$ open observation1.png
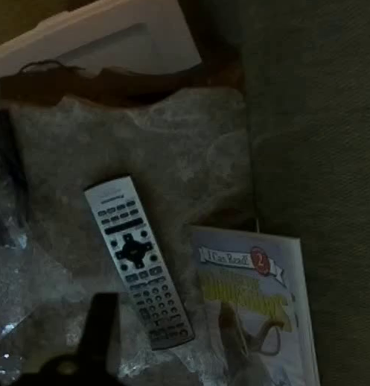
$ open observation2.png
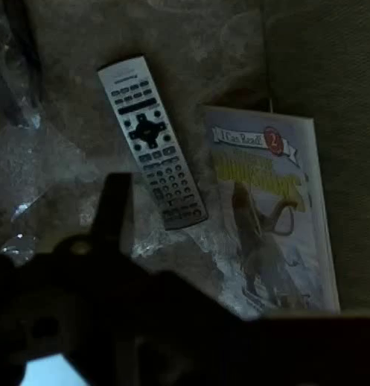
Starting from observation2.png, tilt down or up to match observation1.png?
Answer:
Up.
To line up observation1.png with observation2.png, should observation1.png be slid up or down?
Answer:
Up.
